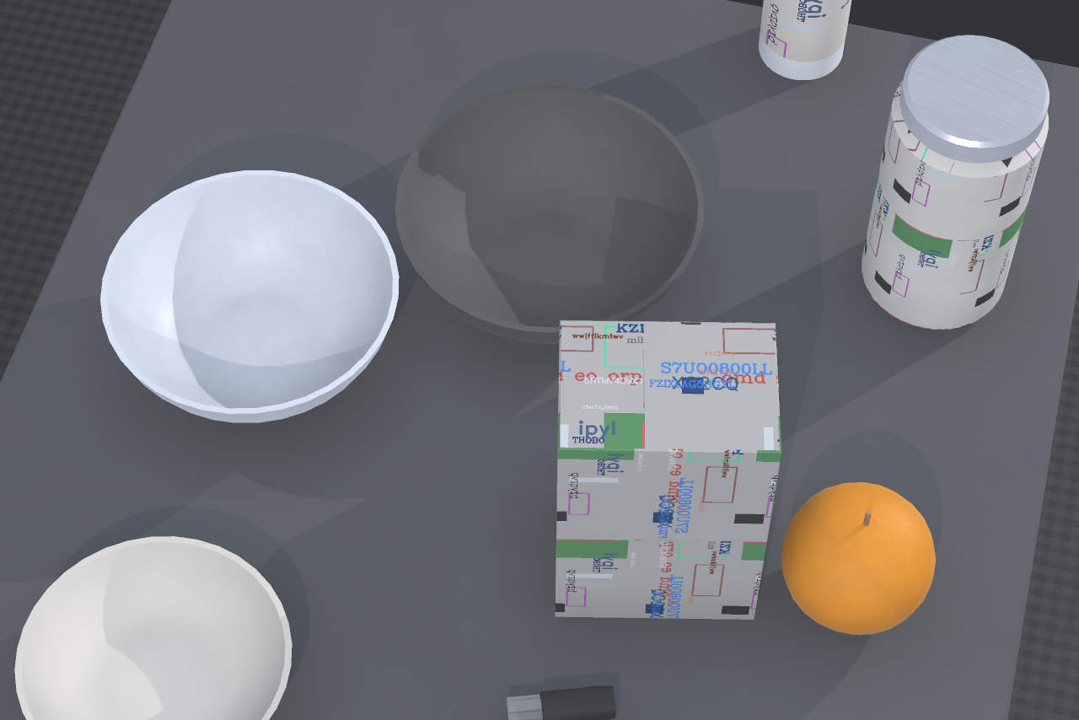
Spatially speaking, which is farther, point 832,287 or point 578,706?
point 832,287

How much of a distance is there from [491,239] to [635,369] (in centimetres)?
23.5

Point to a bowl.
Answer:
(250, 295)

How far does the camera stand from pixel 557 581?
1086 mm

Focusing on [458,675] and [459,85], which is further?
[459,85]

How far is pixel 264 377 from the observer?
118.3 centimetres

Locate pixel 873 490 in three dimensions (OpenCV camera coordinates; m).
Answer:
(0.150, 0.058, 1.086)

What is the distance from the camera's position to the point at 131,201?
1247mm

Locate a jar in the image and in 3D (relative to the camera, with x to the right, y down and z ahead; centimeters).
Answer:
(954, 180), at (18.8, -8.1, 109.9)

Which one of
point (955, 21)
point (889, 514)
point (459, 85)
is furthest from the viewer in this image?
point (955, 21)

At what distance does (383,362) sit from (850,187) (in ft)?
0.856

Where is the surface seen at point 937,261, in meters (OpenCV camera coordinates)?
(0.189, -0.047, 1.151)

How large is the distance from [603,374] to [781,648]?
0.179 meters

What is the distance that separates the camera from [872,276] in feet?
3.926

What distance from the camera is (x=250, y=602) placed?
1.099 metres

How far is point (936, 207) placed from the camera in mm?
1119

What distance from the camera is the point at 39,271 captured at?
2.199 meters

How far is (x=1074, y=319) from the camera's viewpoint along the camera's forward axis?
217.3cm

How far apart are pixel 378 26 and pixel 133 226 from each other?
0.209 m
